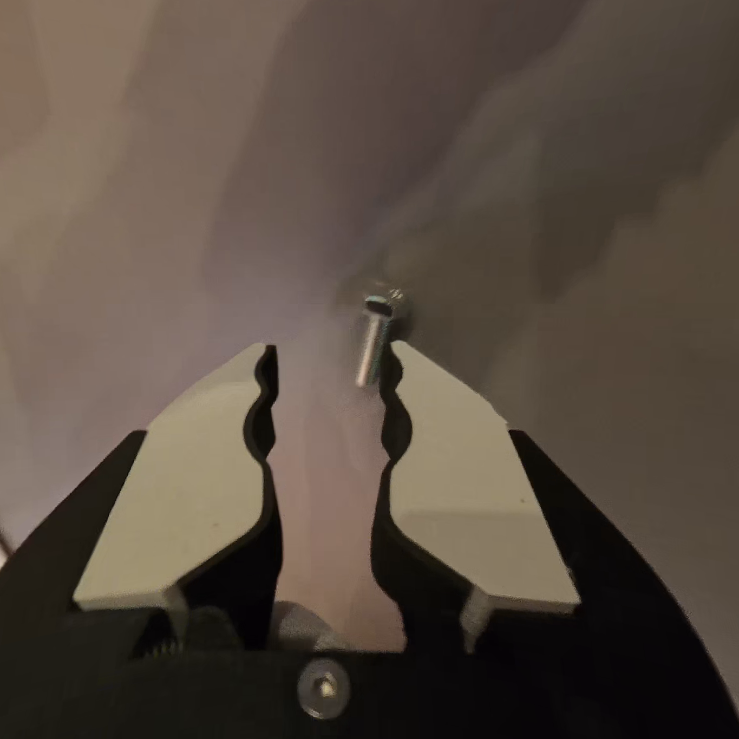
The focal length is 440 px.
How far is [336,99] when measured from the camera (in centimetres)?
14.5

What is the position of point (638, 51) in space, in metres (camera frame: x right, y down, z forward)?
(0.072, -0.087, 0.131)

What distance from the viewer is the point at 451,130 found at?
0.144 metres

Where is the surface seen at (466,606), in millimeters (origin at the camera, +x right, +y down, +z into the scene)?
(13, 34, 63)

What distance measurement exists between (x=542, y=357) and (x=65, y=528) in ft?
0.490

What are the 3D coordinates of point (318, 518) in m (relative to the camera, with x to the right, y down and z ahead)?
(-0.026, 0.071, 0.203)

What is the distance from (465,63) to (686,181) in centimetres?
7.3

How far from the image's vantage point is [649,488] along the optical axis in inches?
6.77

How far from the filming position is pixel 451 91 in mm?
140

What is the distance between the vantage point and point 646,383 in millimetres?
160

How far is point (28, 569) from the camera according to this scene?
0.059 meters

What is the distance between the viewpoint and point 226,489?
0.075m

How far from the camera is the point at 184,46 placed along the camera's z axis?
146 mm

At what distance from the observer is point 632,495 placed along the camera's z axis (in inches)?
6.85

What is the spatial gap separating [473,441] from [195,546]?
5.6cm

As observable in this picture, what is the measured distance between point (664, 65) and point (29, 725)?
191 millimetres

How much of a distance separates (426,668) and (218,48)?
7.09 inches
